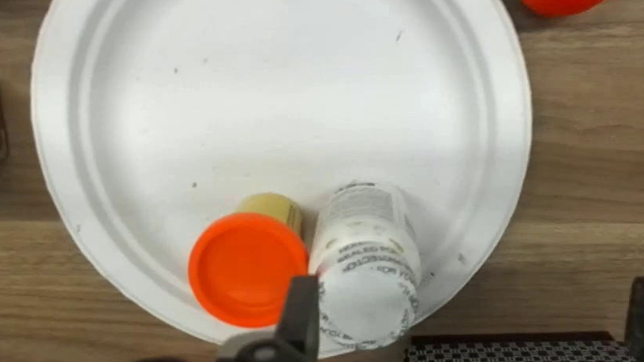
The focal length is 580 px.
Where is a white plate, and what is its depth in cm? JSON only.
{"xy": [300, 70], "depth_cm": 26.4}
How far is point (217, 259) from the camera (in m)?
0.240
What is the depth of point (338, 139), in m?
0.275
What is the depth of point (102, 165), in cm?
26.4
